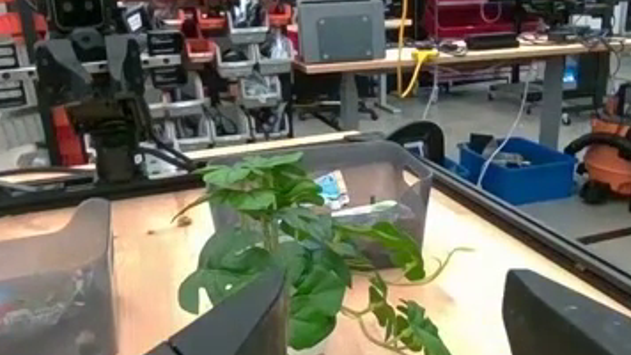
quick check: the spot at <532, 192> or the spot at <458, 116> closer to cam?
the spot at <532, 192>
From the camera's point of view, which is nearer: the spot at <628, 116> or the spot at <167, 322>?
the spot at <167, 322>
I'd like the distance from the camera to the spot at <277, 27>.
approx. 237 centimetres
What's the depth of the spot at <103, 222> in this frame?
approx. 48 centimetres
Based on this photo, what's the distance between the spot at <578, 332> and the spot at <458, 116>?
approx. 381 centimetres
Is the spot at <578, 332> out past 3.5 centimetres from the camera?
yes
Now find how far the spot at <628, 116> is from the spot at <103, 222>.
approx. 261 centimetres
